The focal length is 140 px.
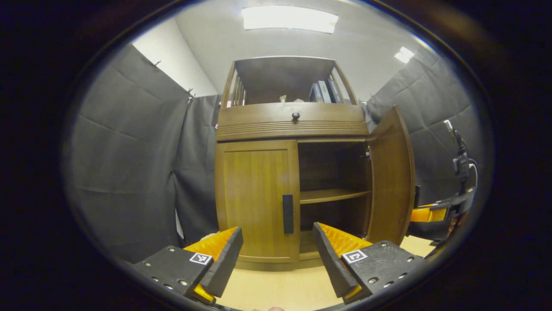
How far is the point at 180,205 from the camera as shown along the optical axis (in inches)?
29.50

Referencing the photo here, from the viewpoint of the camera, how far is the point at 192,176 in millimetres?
798

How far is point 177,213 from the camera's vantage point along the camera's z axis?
29.00 inches

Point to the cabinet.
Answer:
(258, 203)
